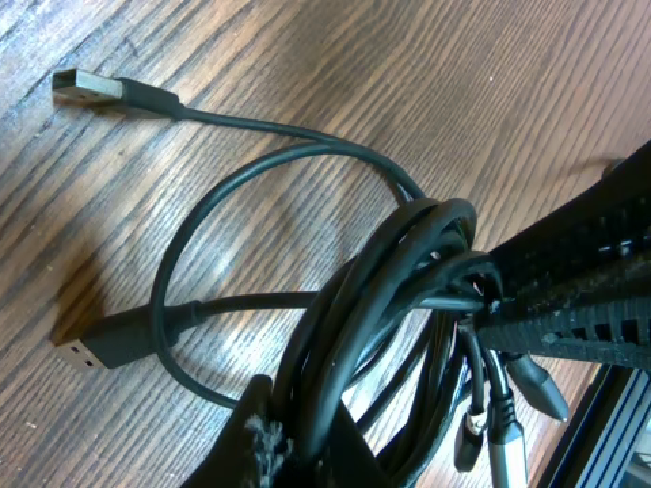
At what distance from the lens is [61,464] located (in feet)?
0.44

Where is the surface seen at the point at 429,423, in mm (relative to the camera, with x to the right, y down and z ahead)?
(30, 52, 128)

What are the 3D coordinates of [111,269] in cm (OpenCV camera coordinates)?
(-6.7, 0.8, 13.4)

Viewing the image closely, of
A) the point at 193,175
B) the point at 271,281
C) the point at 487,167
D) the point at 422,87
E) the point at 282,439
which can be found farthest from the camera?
the point at 487,167

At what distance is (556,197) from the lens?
0.26m

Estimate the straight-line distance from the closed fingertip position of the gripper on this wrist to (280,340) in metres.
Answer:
0.08

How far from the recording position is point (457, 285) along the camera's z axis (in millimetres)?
106

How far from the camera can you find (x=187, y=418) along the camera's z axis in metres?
0.16

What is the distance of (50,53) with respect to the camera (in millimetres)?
116

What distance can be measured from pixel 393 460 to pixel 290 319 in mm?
69

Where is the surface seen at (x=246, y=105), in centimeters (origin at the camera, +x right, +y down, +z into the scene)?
(-2.7, -4.8, 14.9)

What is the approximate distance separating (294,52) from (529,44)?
136 millimetres

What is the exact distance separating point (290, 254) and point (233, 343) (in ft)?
0.13

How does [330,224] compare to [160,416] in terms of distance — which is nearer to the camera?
[160,416]

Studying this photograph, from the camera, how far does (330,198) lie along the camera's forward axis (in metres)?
0.17

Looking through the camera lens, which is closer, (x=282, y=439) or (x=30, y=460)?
(x=282, y=439)

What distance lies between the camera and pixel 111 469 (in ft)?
0.47

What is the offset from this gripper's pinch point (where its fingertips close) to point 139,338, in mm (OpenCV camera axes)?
(-49, -6, 31)

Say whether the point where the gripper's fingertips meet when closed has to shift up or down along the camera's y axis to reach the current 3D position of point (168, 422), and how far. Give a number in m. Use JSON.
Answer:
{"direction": "down", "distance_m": 0.029}

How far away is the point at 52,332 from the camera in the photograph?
127 mm

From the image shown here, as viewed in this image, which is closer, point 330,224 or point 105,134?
point 105,134

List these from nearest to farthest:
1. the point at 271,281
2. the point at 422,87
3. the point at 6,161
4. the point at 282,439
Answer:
the point at 282,439 → the point at 6,161 → the point at 271,281 → the point at 422,87

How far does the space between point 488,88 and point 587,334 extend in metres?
0.14

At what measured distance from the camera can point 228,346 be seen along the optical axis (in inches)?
6.32

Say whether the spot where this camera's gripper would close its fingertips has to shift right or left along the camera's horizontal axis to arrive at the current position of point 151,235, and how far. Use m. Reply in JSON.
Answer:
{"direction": "left", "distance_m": 0.050}

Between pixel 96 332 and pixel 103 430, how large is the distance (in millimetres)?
40

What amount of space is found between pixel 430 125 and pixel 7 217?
0.16 metres
